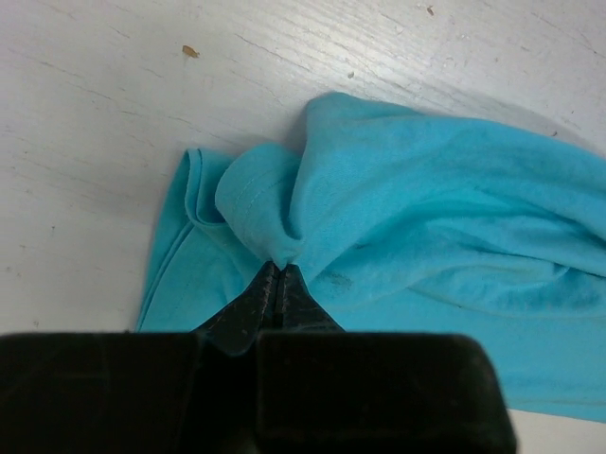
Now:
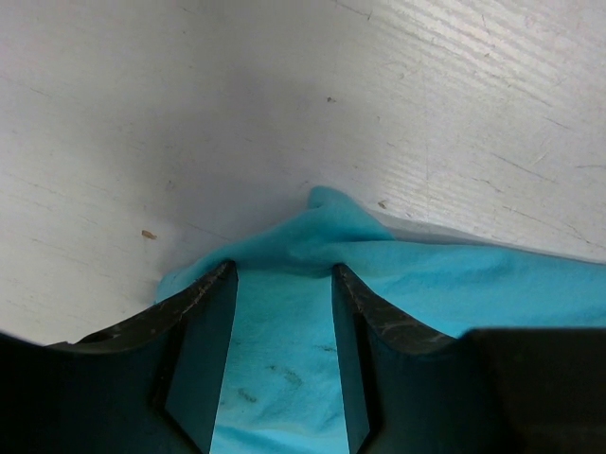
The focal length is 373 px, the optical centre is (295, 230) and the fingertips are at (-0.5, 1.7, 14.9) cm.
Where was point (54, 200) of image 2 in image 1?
[79, 3]
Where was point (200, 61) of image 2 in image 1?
out of view
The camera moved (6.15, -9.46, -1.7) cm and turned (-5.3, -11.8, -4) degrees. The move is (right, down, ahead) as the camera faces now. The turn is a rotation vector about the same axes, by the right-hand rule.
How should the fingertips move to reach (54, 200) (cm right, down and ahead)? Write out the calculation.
In image 1: (79, 3)
Lens distortion: small
Corrected for the turn = (79, 3) rotated by (5.3, 11.8, 4) degrees = (179, -36)
Shift in y = -36 - 200 = -236 px
Pixels from centre = -36 - 230 = -266 px
Depth = (focal length * move down - pixels from centre * move ahead) / shift = (373 * (-9.46) - (-266) * (-1.7)) / (-236) = (-3528.58 - 452.2) / (-236) = -3980.78 / (-236) = 16.9 cm
Right of the camera ≈ -11.1 cm
Down from the camera ≈ -1.4 cm
Offset = (right, down, depth) - fingertips = (-11.1, -1.4, 16.9) - (-0.5, 1.7, 14.9) = (-10.6, -3.1, 2.0) cm
Between the fingers? no
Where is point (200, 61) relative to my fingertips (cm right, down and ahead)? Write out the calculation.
In image 1: out of view, so can't triangulate
Depth ≈ 13.3 cm
Right of the camera = (x - centre x) * depth / focal length = (200 - 295) * 13.3 / 373 = -3.4 cm
Down from the camera = (y - centre y) * depth / focal length = (61 - 230) * 13.3 / 373 = -6.0 cm
Offset = (right, down, depth) - fingertips = (-3.4, -6.0, 13.3) - (-0.5, 1.7, 14.9) = (-2.9, -7.7, -1.6) cm
Between the fingers? no
